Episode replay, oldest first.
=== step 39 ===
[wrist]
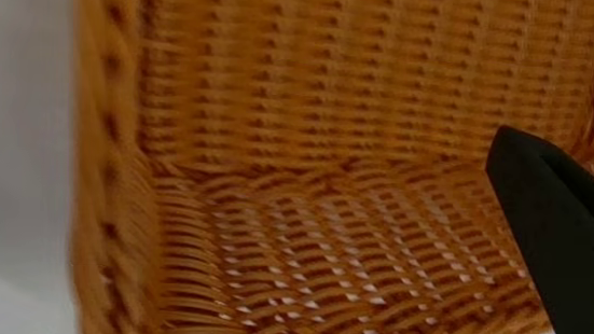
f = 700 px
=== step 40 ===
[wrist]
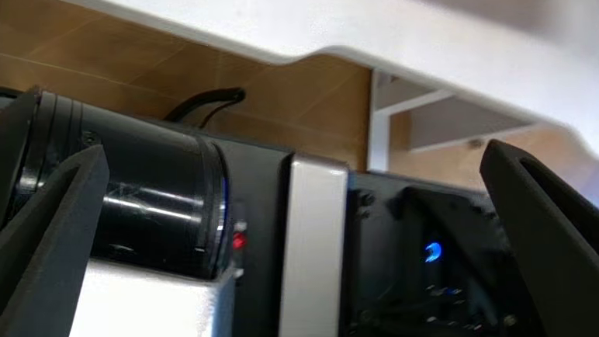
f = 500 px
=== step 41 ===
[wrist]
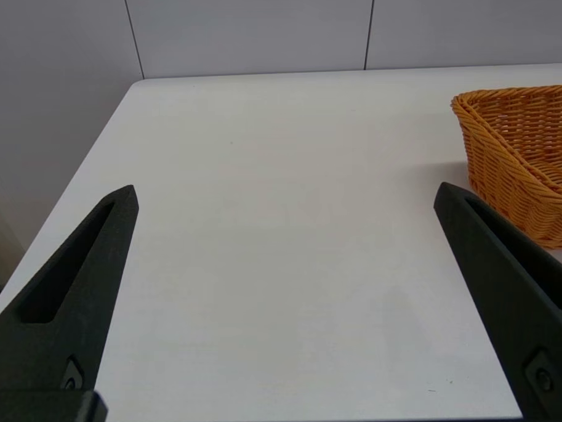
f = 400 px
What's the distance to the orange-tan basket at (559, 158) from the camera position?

48.9 centimeters

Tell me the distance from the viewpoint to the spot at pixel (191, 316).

32.6 centimeters

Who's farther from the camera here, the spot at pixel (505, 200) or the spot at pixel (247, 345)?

the spot at pixel (505, 200)

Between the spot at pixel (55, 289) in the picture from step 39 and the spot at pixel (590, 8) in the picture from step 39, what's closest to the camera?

the spot at pixel (55, 289) in the picture from step 39

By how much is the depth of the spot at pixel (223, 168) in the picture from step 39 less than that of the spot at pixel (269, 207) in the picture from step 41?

17.8 centimeters

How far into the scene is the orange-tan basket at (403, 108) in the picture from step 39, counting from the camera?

28.4 centimeters

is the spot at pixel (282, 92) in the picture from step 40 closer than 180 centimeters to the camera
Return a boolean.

true

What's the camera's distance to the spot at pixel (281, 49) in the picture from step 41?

68.8 centimeters

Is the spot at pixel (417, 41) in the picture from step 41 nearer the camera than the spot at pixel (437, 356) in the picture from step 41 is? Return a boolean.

false

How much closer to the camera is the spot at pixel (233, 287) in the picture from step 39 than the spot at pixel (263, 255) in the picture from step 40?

13.6 centimeters

